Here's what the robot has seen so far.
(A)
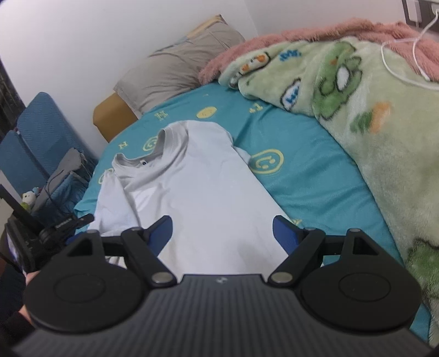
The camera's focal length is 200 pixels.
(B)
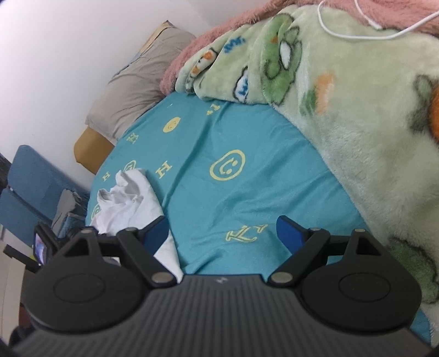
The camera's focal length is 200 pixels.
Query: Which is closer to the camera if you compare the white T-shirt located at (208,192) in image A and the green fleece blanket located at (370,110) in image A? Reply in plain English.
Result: The green fleece blanket is the nearer one.
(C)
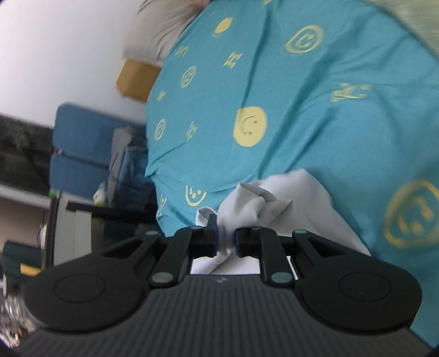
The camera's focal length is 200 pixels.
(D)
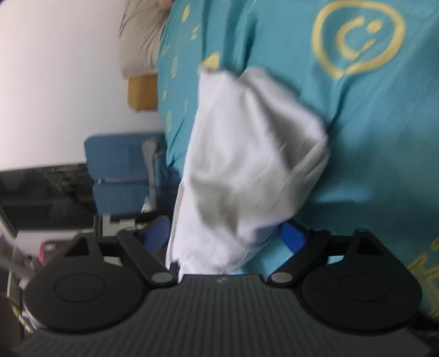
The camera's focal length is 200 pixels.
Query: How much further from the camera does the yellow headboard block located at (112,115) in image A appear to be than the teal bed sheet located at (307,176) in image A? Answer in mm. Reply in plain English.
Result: Around 634 mm deeper.
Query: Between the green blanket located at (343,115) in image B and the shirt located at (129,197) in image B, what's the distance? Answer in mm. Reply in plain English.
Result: Approximately 430 mm.
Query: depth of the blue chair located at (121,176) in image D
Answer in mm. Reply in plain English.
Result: Depth: 1432 mm.
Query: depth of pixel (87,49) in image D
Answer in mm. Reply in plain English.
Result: I'd say 865 mm.
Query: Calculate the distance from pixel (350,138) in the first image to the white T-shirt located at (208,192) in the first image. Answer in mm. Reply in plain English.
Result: roughly 245 mm
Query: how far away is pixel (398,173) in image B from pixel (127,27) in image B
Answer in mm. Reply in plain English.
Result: Straight line: 1260 mm.
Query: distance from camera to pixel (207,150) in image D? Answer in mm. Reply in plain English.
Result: I'd say 165 mm.
